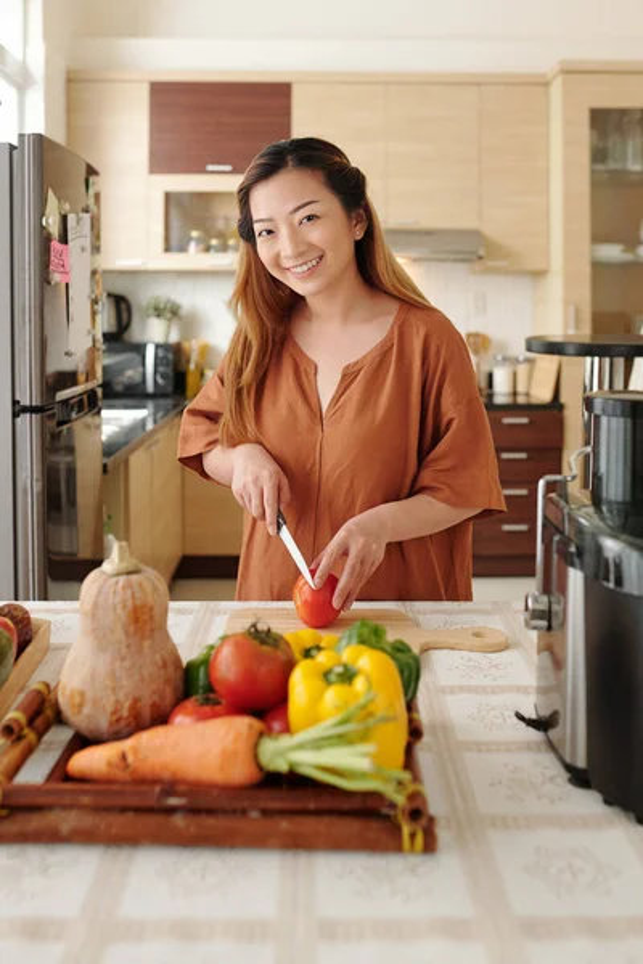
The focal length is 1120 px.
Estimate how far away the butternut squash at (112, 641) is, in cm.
107.6
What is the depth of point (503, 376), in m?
5.500
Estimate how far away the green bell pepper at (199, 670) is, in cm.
112.4
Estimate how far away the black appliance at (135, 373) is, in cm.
532.0
